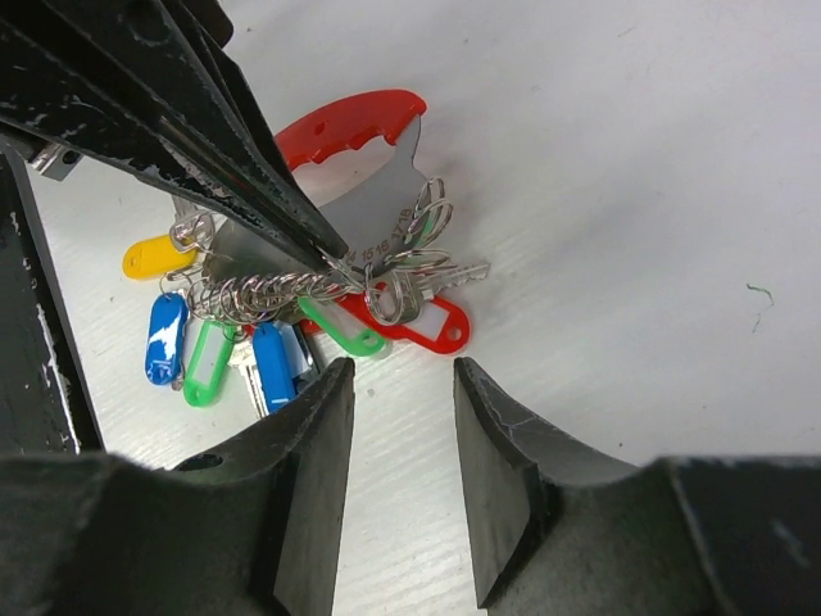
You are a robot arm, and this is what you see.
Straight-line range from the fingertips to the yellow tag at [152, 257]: 19.0 cm.
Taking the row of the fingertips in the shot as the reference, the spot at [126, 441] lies below it.
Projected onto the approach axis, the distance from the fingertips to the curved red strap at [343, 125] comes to 10.7 cm.
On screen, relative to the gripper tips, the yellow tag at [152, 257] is higher.
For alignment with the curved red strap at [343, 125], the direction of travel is left.
